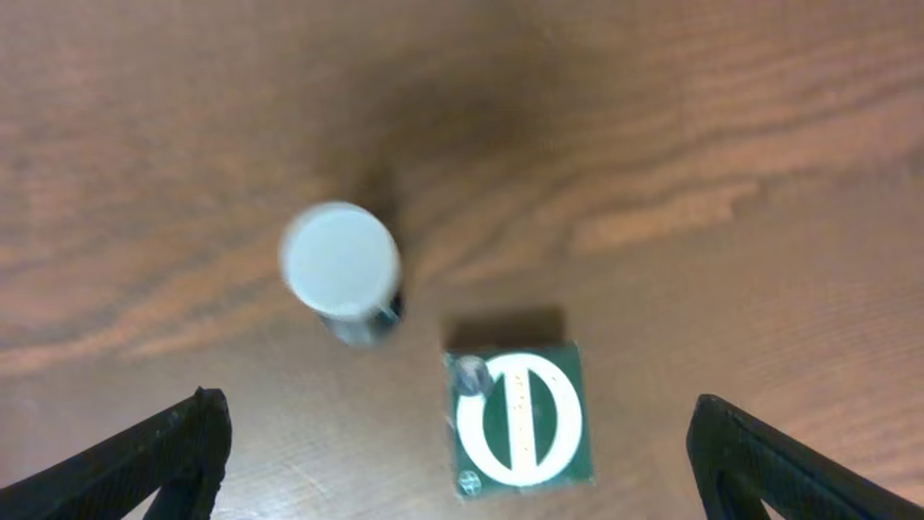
The real width of the white cap is roughly 3.1cm.
